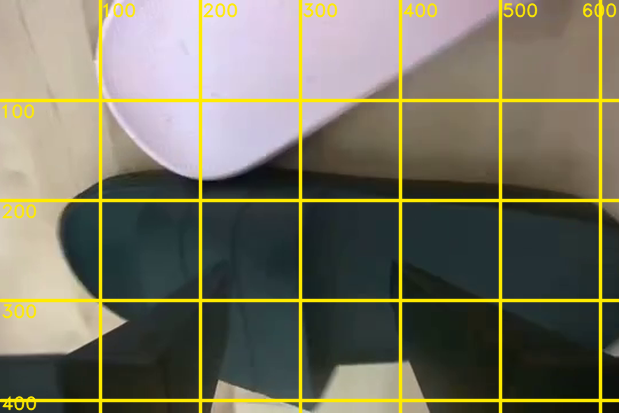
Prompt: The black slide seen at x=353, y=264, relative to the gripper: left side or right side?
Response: right

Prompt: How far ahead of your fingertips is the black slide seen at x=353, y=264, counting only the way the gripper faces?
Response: ~3.2 centimetres

